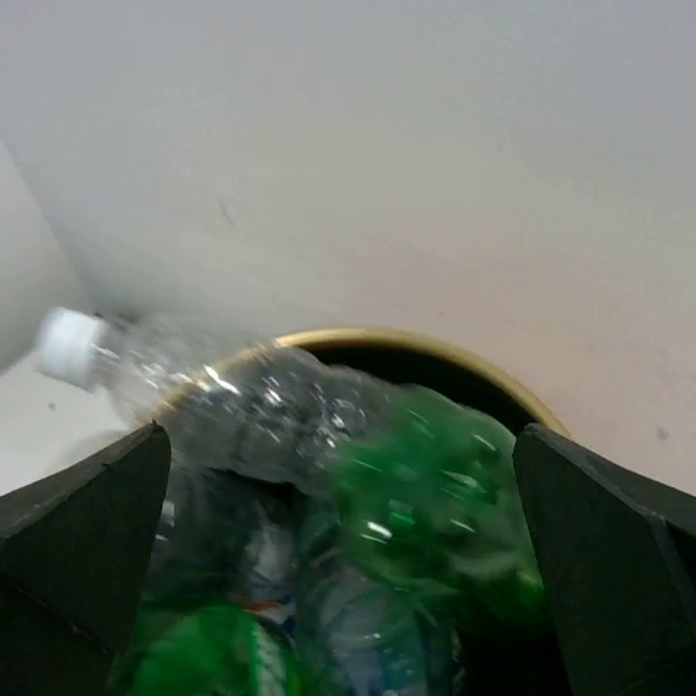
side-to-side offset of the green bottle at (212, 651) from fingertips
Tell me briefly.
=> Looks like 4.6 cm to the left.
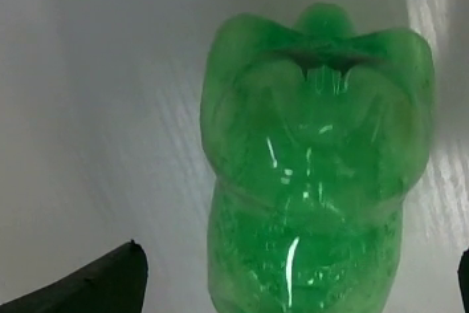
side-to-side offset of the green bottle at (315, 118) from fingertips
Tell me briefly.
=> Looks like 0.4 cm to the right.
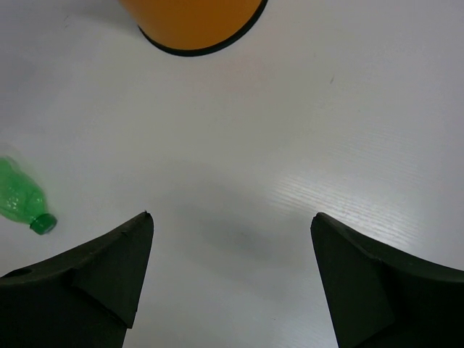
side-to-side offset of the green bottle from fingertips
Tell me briefly.
=> Looks like 33.0 cm to the left.
